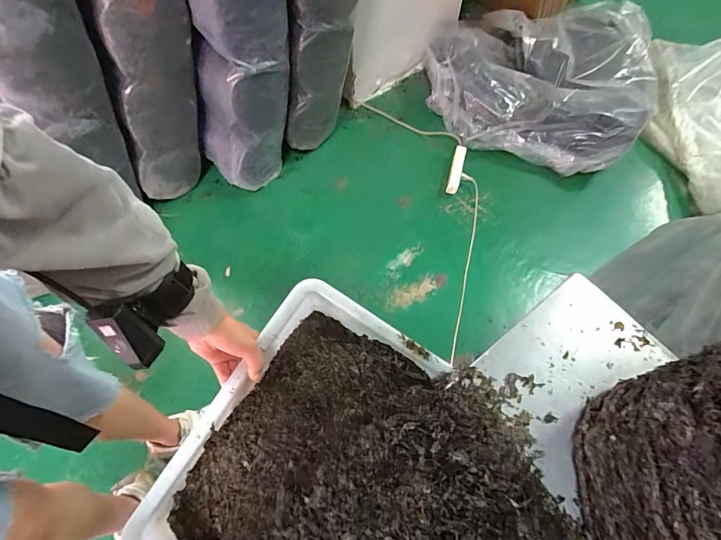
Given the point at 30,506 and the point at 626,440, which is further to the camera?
the point at 30,506

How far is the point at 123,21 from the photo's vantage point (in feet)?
2.635

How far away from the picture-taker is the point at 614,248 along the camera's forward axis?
125.3 centimetres

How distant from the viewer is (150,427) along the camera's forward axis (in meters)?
0.764

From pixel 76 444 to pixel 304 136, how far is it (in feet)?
3.236

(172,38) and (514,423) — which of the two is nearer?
(514,423)

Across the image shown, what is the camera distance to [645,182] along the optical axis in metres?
1.292

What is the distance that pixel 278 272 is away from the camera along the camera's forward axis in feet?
3.839

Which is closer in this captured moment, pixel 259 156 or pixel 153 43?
pixel 153 43

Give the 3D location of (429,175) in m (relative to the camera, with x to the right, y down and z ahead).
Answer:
(0.223, -0.302, 1.271)

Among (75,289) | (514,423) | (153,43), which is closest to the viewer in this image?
(75,289)

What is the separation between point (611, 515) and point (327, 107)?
3.629 feet

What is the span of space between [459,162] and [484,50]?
1.520ft

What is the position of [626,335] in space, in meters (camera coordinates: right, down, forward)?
(0.276, 0.068, 0.406)

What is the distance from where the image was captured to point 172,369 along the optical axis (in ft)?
3.348

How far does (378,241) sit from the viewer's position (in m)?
1.191

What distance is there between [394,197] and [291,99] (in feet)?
1.363

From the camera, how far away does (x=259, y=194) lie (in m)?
1.250

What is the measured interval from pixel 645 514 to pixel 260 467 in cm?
32.7

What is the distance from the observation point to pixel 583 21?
1437 millimetres

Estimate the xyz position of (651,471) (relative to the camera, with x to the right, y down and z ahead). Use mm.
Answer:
(195, 136, 262)

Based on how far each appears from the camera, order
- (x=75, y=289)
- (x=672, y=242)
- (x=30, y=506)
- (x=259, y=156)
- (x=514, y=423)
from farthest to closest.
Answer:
(x=259, y=156) → (x=672, y=242) → (x=30, y=506) → (x=514, y=423) → (x=75, y=289)

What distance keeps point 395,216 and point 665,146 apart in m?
0.927
